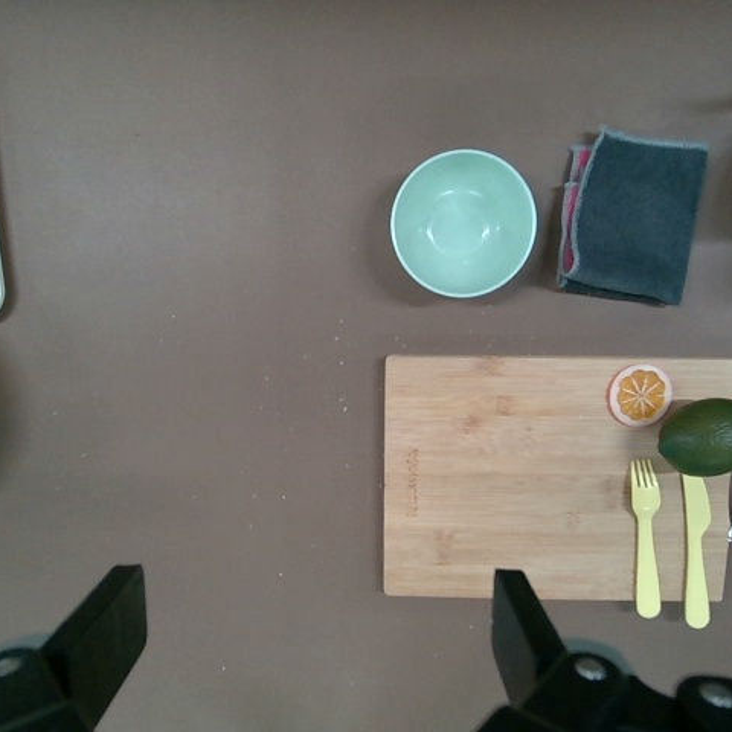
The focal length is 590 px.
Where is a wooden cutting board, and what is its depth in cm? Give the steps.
Location: (543, 475)
Edges: (562, 598), (565, 357)
Apparent size = sqrt((565 - 562)^2 + (598 - 357)^2) = 241 px
Physical size: about 23.8 cm
Depth = focal length * physical size / apparent size = 590 * 23.8 / 241 = 58.3 cm
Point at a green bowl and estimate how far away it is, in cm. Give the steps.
Location: (465, 224)
Edges: (464, 150), (464, 298)
Apparent size = 298 - 150 = 148 px
Physical size: about 12.2 cm
Depth = focal length * physical size / apparent size = 590 * 12.2 / 148 = 48.6 cm
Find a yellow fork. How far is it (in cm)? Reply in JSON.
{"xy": [648, 534], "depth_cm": 55.6}
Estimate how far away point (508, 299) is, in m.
0.55
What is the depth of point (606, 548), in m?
0.56
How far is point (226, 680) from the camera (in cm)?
62.1
